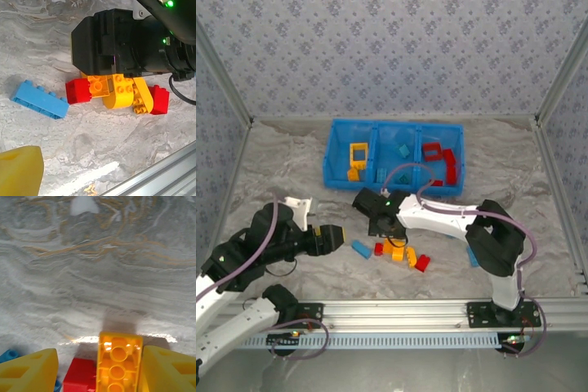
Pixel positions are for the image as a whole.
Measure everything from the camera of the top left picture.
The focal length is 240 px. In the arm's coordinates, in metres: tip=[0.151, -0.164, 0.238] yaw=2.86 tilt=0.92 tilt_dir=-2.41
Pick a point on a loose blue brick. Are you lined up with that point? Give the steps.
Loose blue brick: pixel (38, 100)
Spot straight below the gripper: (12, 147)
Error right in the image ≈ 0.017 m
Error up in the image ≈ 0.054 m
Image right, in the arm's axes = (cos(yaw), sin(yaw)) = (cos(2.86), sin(2.86)) = (-0.961, 0.278)
Image up, in the arm's axes = (-sin(yaw), cos(yaw)) = (-0.278, -0.961)
Move = error right * image right + error up * image up = 0.017 * (-0.961, 0.278) + 0.054 * (-0.278, -0.961) = (-0.031, -0.047) m
New position = tip + move = (0.151, -0.164) + (-0.031, -0.047) = (0.120, -0.211) m
Length of the move = sqrt((-0.031)^2 + (-0.047)^2) = 0.056 m
Lined up (within 0.02 m)? 0.056 >= 0.02, so no
